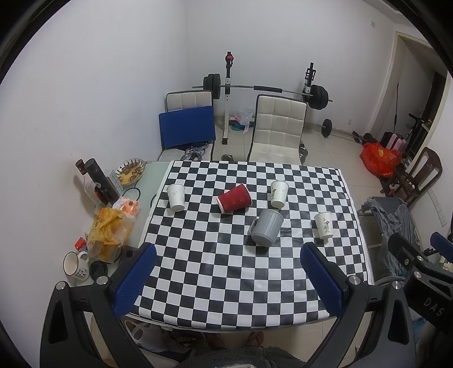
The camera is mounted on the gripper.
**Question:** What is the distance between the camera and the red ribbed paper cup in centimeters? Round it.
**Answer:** 65 cm

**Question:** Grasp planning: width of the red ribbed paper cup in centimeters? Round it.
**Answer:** 8 cm

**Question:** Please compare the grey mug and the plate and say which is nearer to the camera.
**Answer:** the grey mug

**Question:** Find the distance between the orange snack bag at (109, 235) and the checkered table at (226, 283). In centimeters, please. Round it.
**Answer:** 41 cm

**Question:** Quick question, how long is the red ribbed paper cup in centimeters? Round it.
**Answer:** 12 cm

